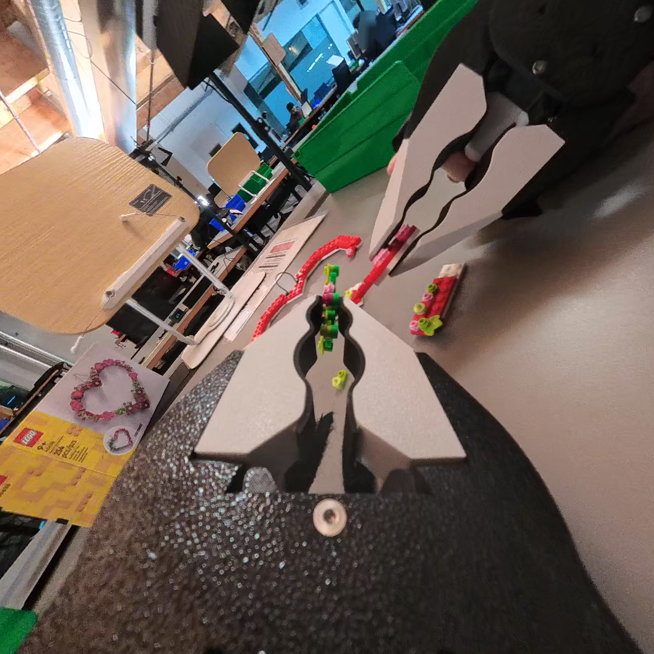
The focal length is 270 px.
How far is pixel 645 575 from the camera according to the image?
0.079 metres

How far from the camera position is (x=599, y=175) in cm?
16.9

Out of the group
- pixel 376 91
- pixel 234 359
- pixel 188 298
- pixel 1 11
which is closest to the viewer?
pixel 234 359

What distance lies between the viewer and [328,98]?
4.884 m

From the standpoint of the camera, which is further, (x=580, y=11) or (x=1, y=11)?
(x=1, y=11)

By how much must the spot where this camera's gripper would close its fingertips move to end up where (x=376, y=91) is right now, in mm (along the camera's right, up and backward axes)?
(63, 282, -195)

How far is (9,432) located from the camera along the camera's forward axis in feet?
13.065

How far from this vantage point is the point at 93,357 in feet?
1.507

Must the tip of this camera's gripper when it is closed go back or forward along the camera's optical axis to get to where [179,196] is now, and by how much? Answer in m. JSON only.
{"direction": "forward", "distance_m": 0.392}

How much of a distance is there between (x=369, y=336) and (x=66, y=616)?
9.2cm

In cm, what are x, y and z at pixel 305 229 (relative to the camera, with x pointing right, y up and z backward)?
(-4.2, 19.0, -53.4)

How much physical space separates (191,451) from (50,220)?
566mm

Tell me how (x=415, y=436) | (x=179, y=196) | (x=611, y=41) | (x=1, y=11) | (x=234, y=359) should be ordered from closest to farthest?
(x=415, y=436)
(x=234, y=359)
(x=611, y=41)
(x=179, y=196)
(x=1, y=11)

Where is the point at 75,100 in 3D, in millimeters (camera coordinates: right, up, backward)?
(-2897, 2599, -3156)

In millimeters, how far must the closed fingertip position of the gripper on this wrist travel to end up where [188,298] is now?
1697

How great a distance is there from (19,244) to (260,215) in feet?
5.166

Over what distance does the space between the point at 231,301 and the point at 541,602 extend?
0.573m

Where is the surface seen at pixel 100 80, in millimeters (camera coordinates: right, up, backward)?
(-2861, 3124, -3474)

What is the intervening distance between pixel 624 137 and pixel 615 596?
9.55 inches

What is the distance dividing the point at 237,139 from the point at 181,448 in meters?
2.130

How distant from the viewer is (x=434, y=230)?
0.487ft

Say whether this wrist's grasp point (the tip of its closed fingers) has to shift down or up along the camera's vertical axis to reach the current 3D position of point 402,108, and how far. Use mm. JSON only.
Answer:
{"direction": "up", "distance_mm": 264}

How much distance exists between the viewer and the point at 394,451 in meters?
0.065

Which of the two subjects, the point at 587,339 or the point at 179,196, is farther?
the point at 179,196

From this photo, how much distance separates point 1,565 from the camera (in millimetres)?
2568

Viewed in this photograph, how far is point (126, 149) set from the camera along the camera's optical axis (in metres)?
4.940

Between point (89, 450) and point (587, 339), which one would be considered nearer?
point (587, 339)
